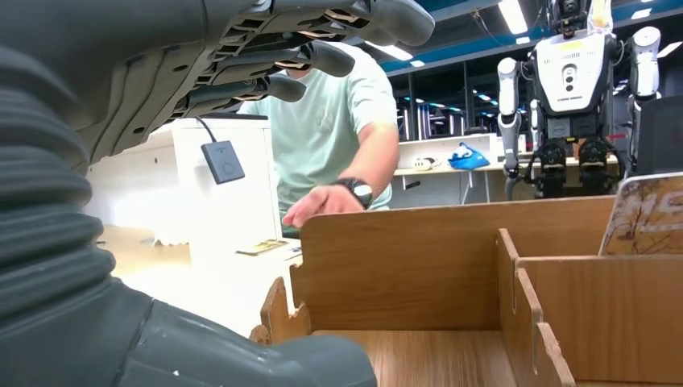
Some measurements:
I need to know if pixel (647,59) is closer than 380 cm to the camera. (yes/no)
Yes
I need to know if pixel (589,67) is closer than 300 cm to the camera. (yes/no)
Yes
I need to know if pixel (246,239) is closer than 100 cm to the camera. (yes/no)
Yes
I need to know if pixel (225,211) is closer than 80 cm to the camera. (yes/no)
Yes
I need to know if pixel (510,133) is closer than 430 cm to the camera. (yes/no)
Yes
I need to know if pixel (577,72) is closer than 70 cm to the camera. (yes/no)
No
